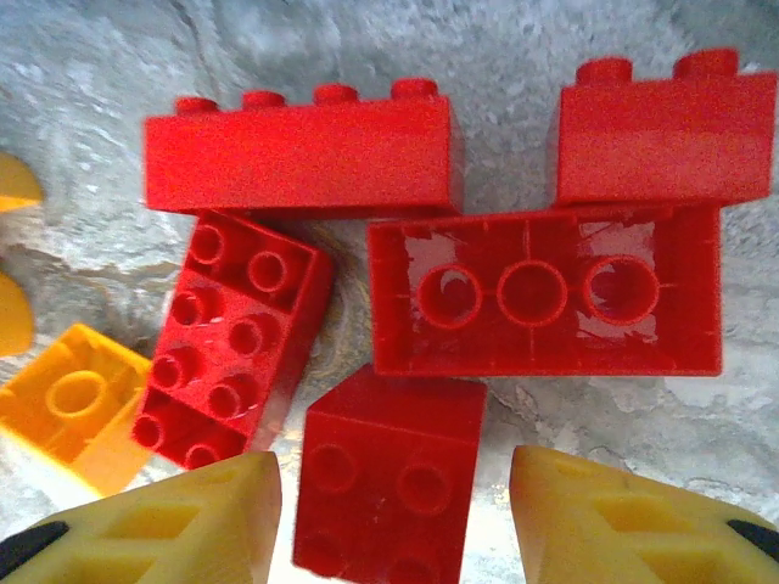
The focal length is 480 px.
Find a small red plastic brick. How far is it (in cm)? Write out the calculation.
Location: (391, 444)
Edges: (302, 464), (470, 489)
Size in the image = sqrt((470 - 302)^2 + (489 - 464)^2) = 170 px
Physical size ≈ 3.1 cm
Distance = focal length * physical size / size in the image = 480 * 3.1 / 170 = 8.8 cm
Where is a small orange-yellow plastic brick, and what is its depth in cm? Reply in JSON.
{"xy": [68, 406], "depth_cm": 12.3}
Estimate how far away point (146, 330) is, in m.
0.138
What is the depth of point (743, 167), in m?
0.074
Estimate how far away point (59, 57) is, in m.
0.139
